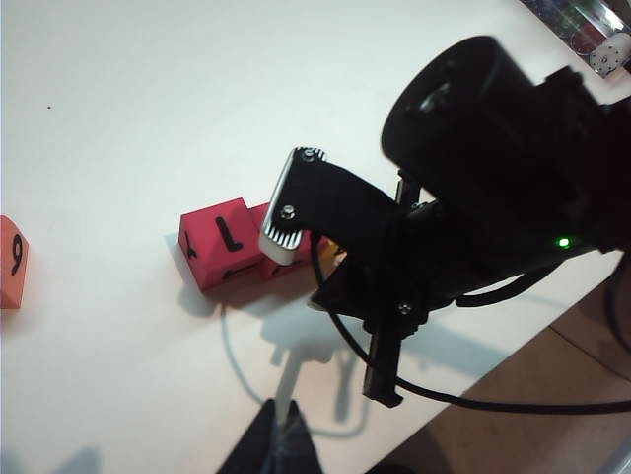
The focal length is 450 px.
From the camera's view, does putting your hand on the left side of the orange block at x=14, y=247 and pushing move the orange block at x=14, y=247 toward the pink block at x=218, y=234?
yes

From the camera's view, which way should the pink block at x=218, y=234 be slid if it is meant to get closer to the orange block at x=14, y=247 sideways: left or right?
left

